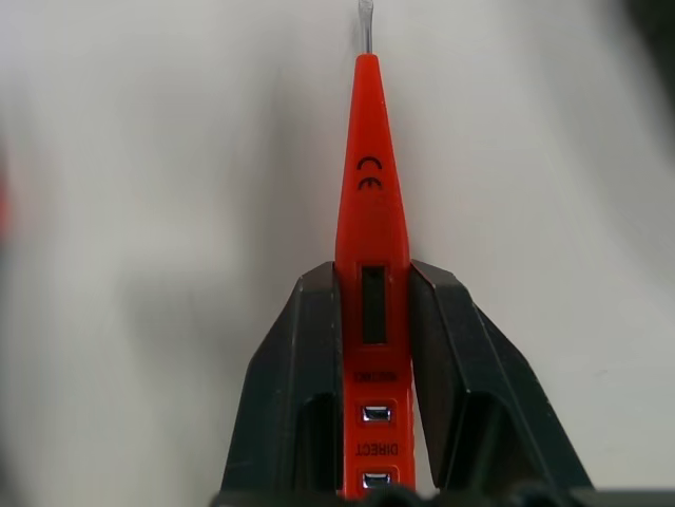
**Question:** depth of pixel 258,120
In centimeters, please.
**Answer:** Around 10.8 centimeters

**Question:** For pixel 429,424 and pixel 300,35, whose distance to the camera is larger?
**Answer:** Pixel 300,35

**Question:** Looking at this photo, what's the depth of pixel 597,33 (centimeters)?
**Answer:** Around 11.6 centimeters

